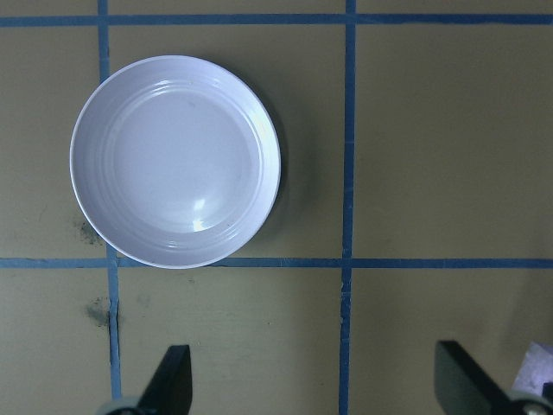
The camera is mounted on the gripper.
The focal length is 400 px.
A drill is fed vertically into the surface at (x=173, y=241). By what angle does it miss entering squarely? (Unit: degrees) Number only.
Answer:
22
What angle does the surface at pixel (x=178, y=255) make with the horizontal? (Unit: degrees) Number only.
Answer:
49
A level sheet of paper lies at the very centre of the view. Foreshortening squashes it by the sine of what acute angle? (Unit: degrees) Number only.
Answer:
85
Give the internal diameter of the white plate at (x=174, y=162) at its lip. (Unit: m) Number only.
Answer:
0.191
